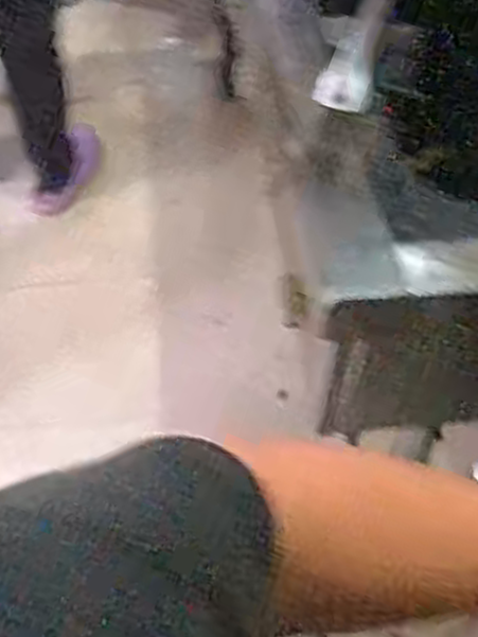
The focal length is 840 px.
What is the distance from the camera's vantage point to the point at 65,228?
1.837 metres

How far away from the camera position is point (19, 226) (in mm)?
1832

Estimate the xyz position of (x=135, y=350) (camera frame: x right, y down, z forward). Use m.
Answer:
(-0.224, 0.064, 1.824)

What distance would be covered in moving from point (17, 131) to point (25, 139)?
2.6 centimetres

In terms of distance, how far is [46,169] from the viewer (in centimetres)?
181.9

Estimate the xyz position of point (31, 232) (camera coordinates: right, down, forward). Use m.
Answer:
(-0.461, -0.191, 1.836)

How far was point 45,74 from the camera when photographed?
174.6cm

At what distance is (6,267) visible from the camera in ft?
6.022

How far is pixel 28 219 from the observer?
1.836 m

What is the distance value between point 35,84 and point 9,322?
52.2 centimetres

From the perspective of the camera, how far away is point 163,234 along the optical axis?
5.953 ft

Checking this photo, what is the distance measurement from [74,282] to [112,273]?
0.085 meters

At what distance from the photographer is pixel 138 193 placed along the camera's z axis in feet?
5.975

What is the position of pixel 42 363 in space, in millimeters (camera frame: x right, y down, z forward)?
(-423, 92, 1826)

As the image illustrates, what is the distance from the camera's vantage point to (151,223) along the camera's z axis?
5.967ft
